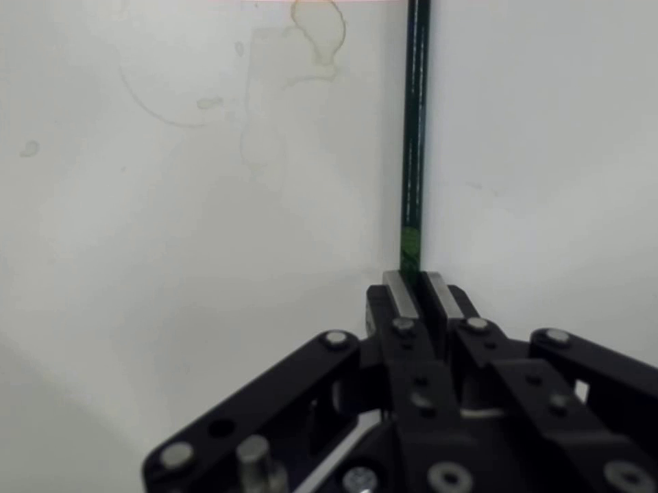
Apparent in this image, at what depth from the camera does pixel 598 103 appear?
15.6cm

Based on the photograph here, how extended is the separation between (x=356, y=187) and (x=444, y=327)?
0.060m

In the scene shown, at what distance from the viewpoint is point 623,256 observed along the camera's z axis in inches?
6.49

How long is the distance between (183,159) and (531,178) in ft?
0.405

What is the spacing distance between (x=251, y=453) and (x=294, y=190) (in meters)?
0.104

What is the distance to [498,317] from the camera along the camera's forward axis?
0.173 meters

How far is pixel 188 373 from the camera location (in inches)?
7.36

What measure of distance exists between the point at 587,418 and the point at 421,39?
0.404 ft

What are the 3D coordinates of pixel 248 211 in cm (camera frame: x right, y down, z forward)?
(-3.0, -1.3, 17.2)

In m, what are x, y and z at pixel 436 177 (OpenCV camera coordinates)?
(0.038, -0.024, 0.165)

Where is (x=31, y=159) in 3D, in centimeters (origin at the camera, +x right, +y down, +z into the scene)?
(-11.2, -3.3, 17.5)

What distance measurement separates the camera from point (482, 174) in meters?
0.163

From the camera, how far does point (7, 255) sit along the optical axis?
183mm

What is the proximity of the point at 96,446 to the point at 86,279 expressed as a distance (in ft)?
0.240

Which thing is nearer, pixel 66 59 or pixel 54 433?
pixel 66 59

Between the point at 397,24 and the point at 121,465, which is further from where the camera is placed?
the point at 121,465

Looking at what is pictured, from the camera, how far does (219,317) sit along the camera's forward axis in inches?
7.14

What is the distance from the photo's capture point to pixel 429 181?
0.165m

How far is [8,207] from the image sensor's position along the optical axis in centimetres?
17.9

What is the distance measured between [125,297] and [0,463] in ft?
0.327
